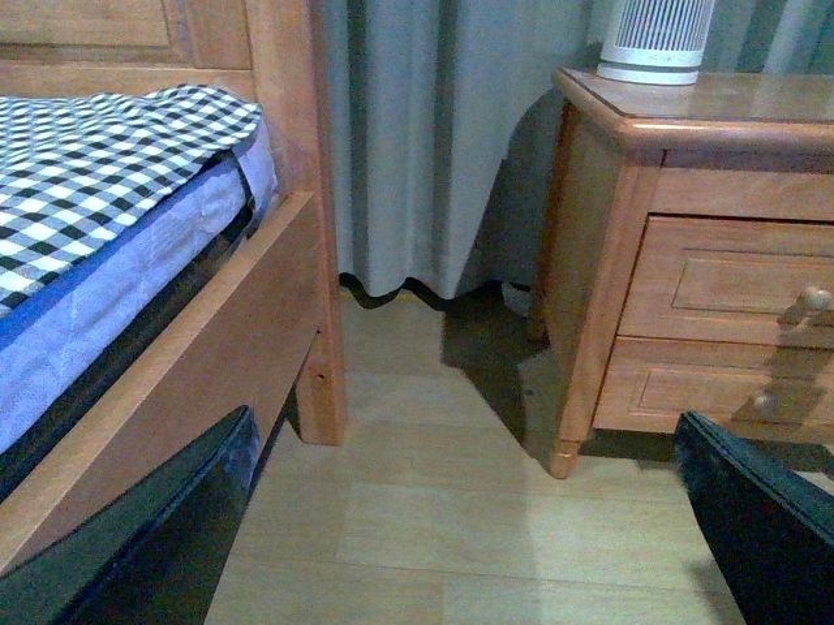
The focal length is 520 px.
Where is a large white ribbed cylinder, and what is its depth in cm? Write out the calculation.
Pixel: (660, 39)
Edge pixels: (603, 42), (705, 42)
Size in the image = 705 - 603 = 102 px
Real size ≈ 12.0 cm
Depth = focal length × real size / size in the image = 520 × 12.0 / 102 = 61.2 cm
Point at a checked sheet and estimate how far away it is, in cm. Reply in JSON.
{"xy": [103, 171], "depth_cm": 31.2}
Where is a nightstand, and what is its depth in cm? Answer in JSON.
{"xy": [614, 222], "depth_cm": 49.9}
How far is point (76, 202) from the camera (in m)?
0.280
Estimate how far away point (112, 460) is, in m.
0.243
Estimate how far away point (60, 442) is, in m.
0.239
